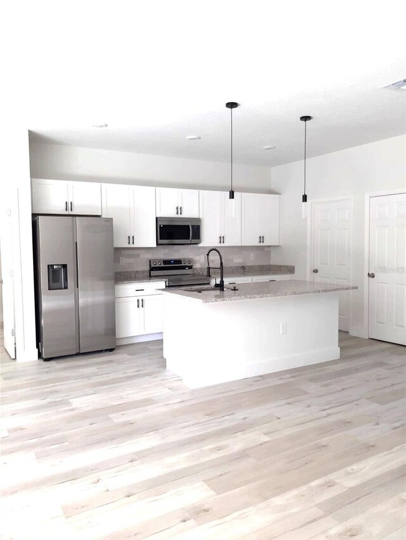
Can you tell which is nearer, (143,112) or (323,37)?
(323,37)

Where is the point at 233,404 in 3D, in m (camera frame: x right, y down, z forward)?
(0.26, 1.15, 3.60)

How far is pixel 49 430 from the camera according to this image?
3121 mm

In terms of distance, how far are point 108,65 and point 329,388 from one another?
3.34m

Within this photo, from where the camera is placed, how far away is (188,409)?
3.49 metres

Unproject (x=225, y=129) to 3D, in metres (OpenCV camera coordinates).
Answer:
(0.26, -1.65, 4.95)

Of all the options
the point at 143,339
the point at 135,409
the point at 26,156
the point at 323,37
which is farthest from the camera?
the point at 143,339

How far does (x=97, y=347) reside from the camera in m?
5.25

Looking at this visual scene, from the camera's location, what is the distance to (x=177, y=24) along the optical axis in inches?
100

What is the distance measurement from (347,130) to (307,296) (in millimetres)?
2072

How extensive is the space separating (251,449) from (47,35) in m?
3.01

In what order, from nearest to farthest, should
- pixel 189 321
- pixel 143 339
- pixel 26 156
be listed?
1. pixel 189 321
2. pixel 26 156
3. pixel 143 339

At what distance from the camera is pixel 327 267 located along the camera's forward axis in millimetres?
6496

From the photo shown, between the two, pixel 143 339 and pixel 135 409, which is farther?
pixel 143 339

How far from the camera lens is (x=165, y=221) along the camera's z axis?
6090mm

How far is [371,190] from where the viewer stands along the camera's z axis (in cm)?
571

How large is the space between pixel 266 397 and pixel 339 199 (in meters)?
3.58

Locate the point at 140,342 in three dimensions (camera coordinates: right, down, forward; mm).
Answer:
(-864, 1000, 5832)

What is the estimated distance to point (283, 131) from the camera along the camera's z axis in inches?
201

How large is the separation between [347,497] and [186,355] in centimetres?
217

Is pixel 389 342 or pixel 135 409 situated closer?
pixel 135 409

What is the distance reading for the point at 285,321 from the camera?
4543 millimetres

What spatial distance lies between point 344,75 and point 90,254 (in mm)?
3343
